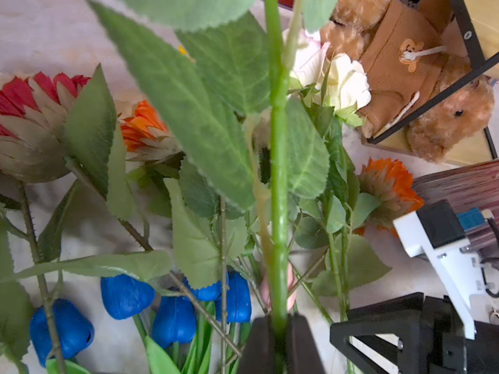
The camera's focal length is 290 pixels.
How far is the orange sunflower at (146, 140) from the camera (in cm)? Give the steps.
Actual span ~ 4.1 cm
Edge pixels: (130, 117), (160, 160)
Span in the image = sqrt((160 - 130)**2 + (160 - 117)**2) = 52 px
Depth = focal length * actual span / span in the image = 290 * 4.1 / 52 = 22.9 cm
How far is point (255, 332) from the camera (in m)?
0.08
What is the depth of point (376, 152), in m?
0.42
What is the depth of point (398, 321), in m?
0.22
